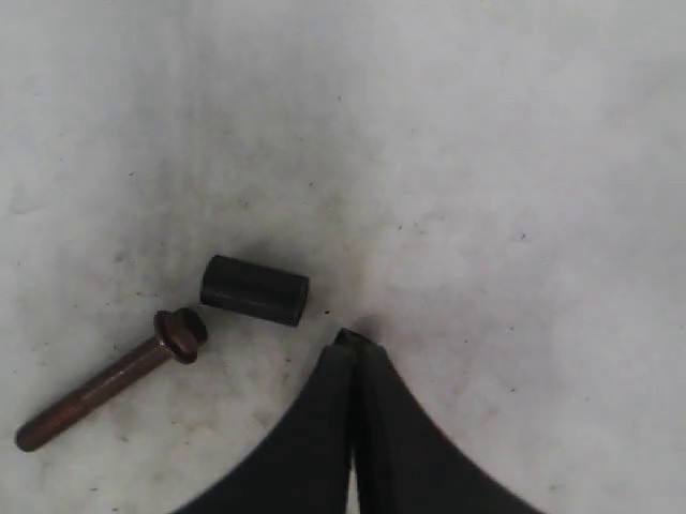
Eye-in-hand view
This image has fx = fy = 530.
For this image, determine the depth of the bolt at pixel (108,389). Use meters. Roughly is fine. It's roughly 0.18 m from the lens.
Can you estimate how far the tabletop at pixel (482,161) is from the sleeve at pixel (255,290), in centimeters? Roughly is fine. approx 9 cm
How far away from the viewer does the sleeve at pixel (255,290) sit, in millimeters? It's roughly 178 mm from the lens.
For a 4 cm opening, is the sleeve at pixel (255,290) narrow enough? Yes
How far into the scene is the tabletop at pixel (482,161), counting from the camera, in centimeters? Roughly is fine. 20 cm, roughly.
